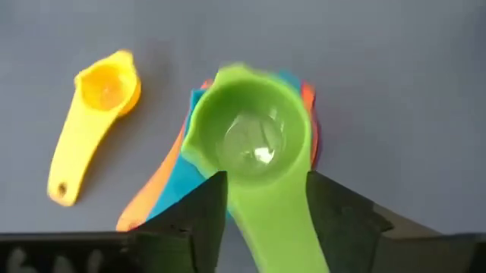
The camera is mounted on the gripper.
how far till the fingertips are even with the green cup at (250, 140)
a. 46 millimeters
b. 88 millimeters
a
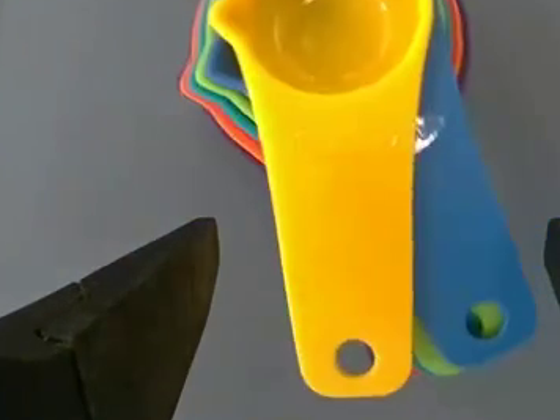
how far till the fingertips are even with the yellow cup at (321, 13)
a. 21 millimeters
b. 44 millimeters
b
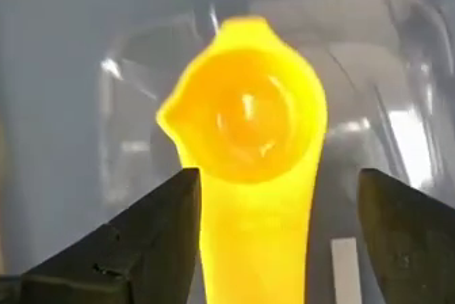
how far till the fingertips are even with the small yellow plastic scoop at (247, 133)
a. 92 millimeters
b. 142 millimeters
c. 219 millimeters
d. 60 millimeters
d
